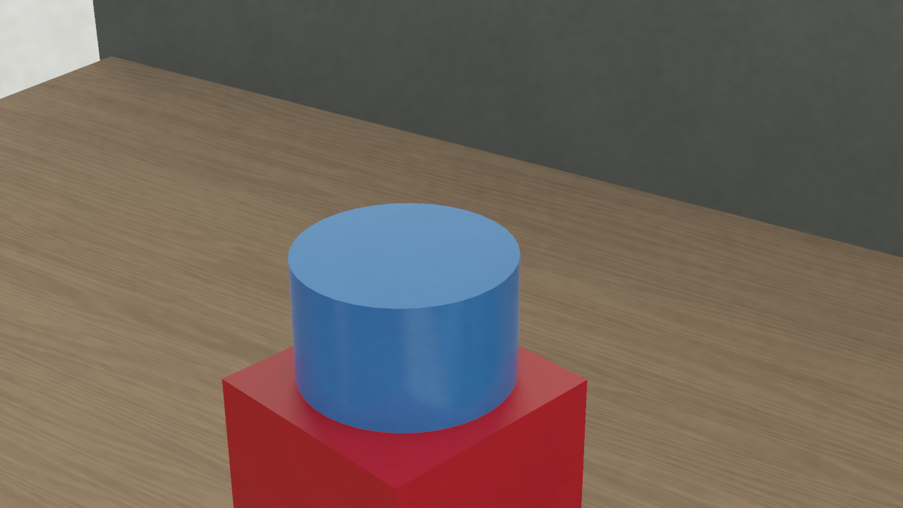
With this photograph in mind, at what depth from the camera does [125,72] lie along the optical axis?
0.99m

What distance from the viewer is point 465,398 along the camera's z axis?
0.25 metres

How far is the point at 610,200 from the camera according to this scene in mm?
799

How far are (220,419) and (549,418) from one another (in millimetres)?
370

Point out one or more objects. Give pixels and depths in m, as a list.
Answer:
- cylinder (405, 316): 0.236 m

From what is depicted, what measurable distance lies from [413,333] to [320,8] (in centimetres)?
67.7

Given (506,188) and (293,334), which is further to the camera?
(506,188)

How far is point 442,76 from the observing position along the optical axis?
858 mm

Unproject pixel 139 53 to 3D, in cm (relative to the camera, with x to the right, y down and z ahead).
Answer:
(-21.6, -13.9, 99.9)

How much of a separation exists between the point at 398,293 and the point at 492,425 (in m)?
0.03

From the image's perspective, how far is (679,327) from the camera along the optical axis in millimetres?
673

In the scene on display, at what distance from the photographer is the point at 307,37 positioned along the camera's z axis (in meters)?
0.91

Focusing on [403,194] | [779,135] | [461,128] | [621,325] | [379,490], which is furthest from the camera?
[461,128]

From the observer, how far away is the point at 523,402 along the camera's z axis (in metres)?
0.26

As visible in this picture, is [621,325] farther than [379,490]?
Yes

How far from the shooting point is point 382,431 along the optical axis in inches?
9.71

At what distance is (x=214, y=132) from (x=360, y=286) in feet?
2.18

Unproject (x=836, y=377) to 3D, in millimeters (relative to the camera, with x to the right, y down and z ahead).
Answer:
(169, 54, 634)
